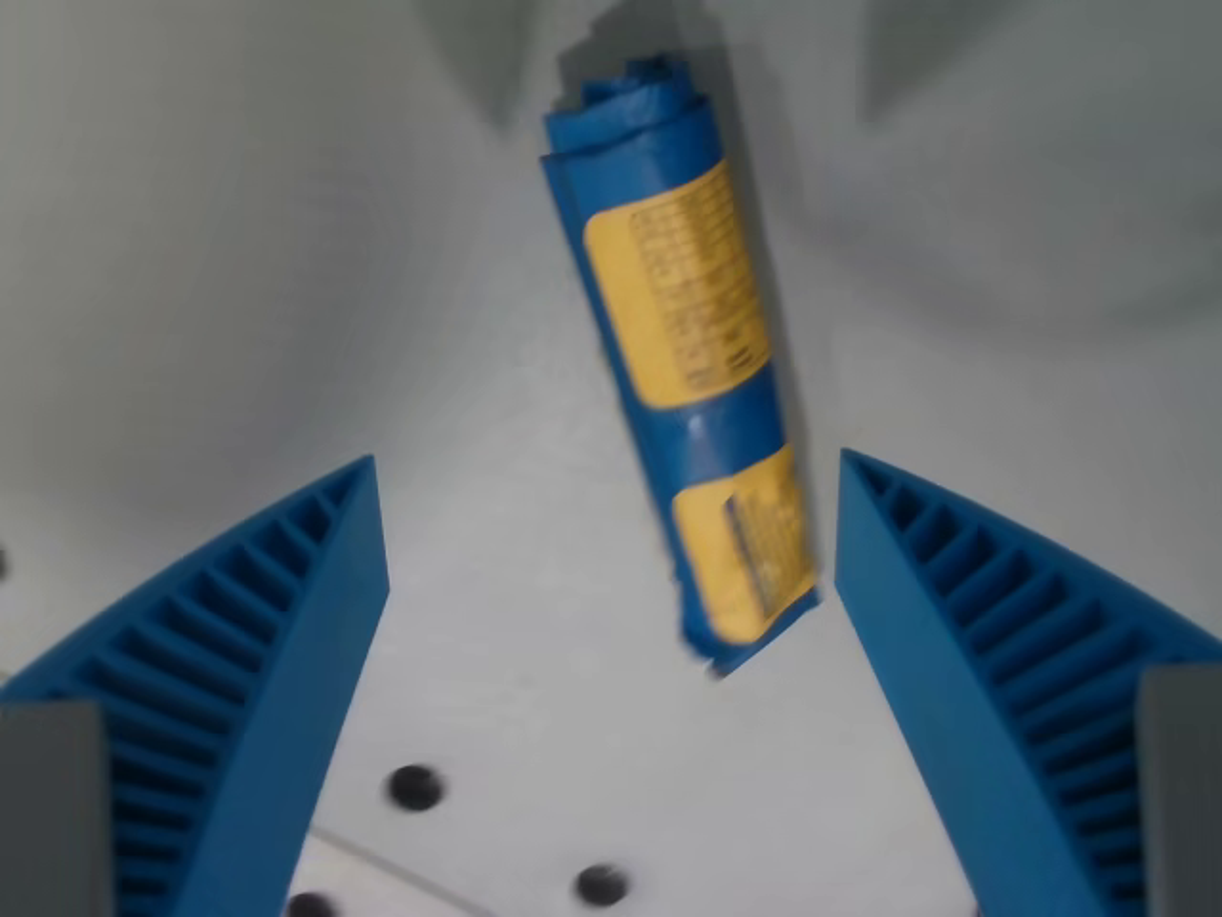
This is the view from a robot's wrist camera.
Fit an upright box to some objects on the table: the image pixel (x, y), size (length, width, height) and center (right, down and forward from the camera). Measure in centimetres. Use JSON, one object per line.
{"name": "blue rolled plastic packet", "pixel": [638, 176], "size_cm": [14.6, 3.9, 2.8], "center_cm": [2.1, -1.9, 28.1]}

